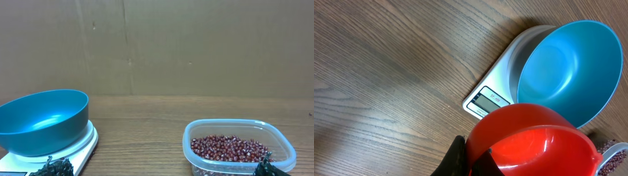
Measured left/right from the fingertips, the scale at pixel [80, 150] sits six inches to the left.
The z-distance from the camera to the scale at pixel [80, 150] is fourteen inches.
